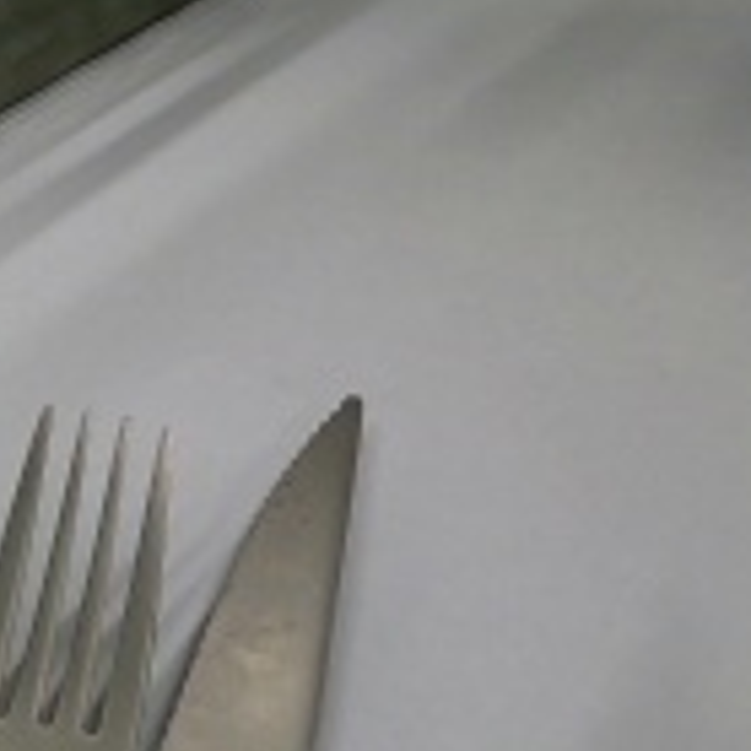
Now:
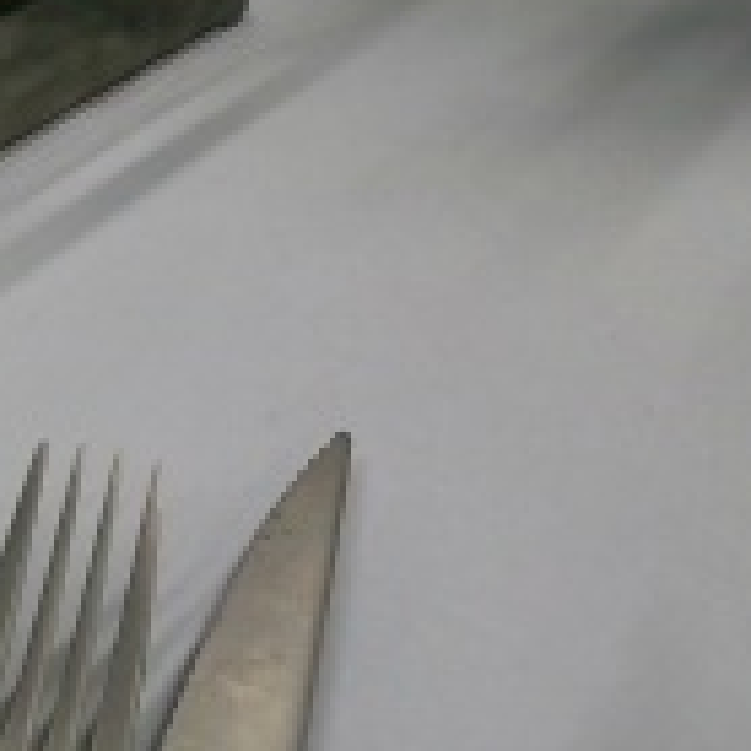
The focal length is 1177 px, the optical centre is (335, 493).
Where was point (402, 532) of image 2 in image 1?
[415, 498]
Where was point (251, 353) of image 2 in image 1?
[258, 318]
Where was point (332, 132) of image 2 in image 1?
[337, 93]
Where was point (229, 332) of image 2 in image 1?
[236, 296]
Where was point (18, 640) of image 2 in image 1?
[25, 611]
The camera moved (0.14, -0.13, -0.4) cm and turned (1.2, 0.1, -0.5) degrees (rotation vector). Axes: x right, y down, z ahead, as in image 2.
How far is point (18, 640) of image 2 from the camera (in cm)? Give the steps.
Match in image 1: (25, 611)
Lens distortion: small
Without the rotation = (25, 611) rotated by (-1.2, -0.1, 0.5) degrees = (21, 633)
Disparity in y = 633 − 640 = -7 px, too small to triangulate
Depth ≈ 16.9 cm
